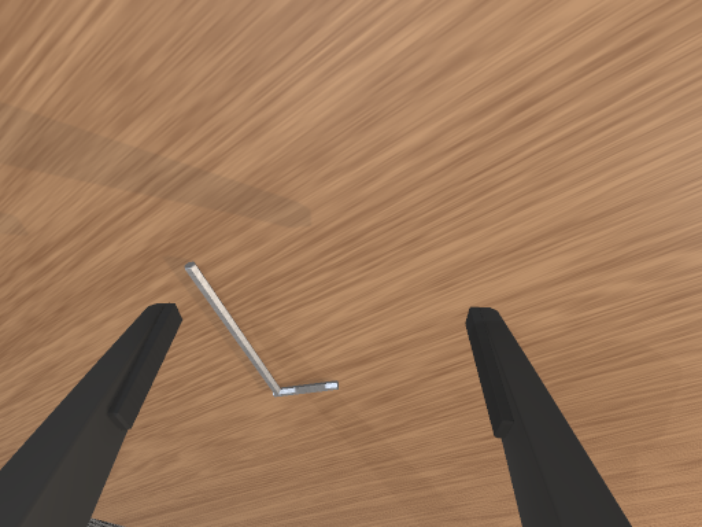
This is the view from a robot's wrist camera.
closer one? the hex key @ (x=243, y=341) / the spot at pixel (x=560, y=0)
The spot at pixel (x=560, y=0) is closer to the camera.
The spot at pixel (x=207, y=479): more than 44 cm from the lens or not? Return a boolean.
false
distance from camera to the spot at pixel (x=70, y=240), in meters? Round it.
Depth: 0.10 m.
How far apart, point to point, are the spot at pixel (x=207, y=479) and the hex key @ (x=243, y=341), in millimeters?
About 150 mm.
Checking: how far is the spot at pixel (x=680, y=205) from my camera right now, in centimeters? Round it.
Maybe 10 cm.
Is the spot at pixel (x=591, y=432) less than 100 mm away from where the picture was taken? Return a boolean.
false
